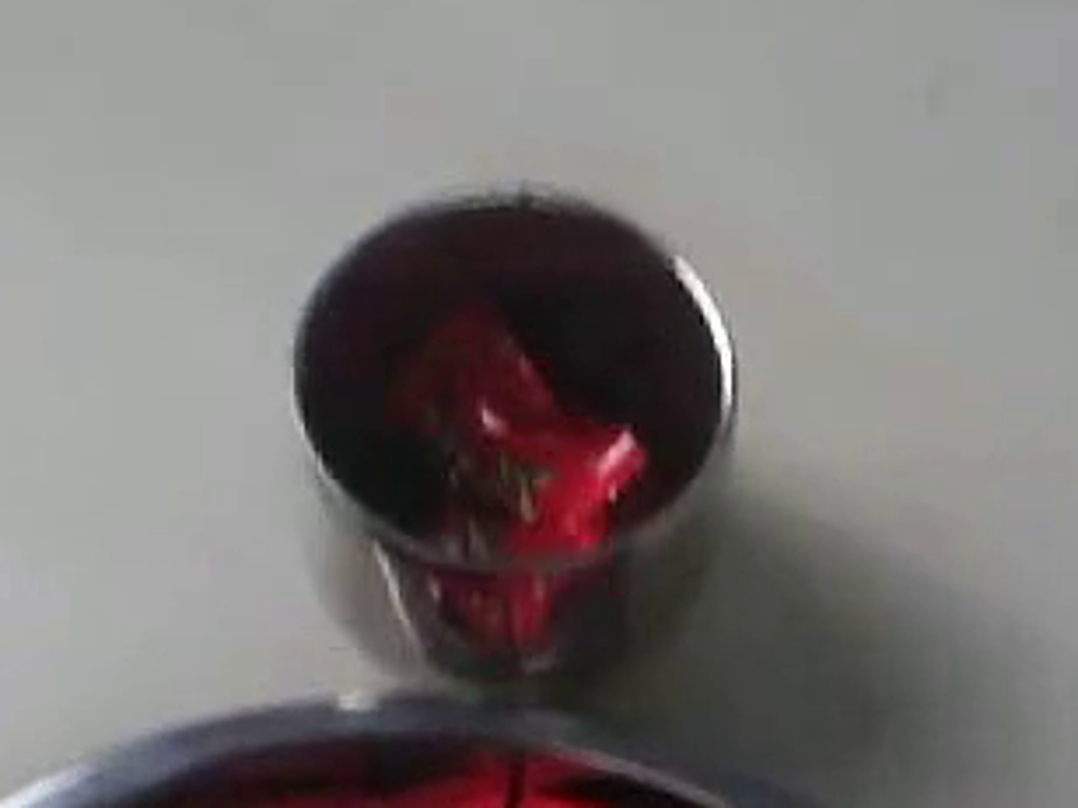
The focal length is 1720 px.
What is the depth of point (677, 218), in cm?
35.0
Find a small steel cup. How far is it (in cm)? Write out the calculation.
Position in the image: (614, 316)
Endpoints: (514, 194), (514, 683)
Apparent size = 683 - 194 = 489 px
Real size ~ 7.7 cm
Distance from the camera = focal length * real size / apparent size = 1720 * 7.7 / 489 = 27.1 cm
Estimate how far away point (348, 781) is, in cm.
27.4
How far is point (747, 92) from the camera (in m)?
0.363
